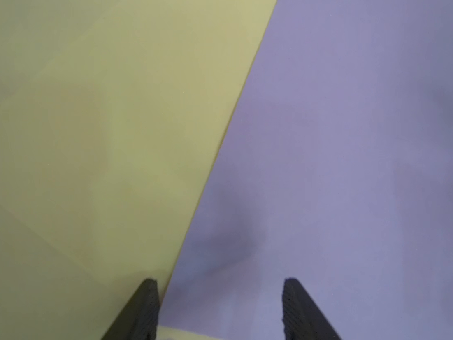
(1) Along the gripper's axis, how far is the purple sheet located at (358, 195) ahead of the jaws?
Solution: about 1.7 inches
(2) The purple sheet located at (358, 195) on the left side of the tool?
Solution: nope
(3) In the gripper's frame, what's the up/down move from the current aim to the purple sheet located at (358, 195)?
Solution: up: 0.3 inches
